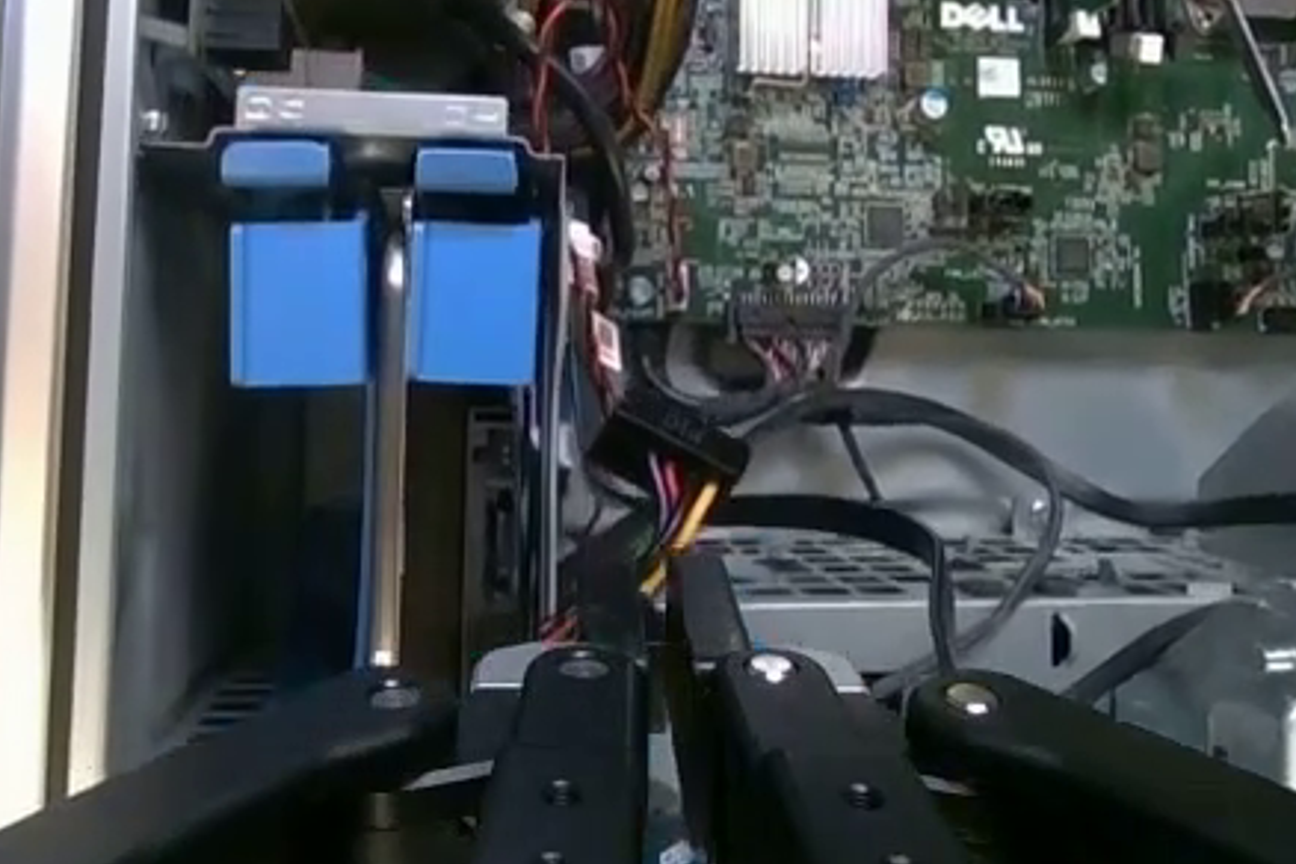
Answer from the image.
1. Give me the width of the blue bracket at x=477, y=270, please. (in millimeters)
21 millimeters
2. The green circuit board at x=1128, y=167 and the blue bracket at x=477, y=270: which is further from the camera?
The green circuit board
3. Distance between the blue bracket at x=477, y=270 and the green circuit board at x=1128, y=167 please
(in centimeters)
24.8 centimeters
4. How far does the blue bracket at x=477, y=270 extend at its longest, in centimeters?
3.8 centimeters
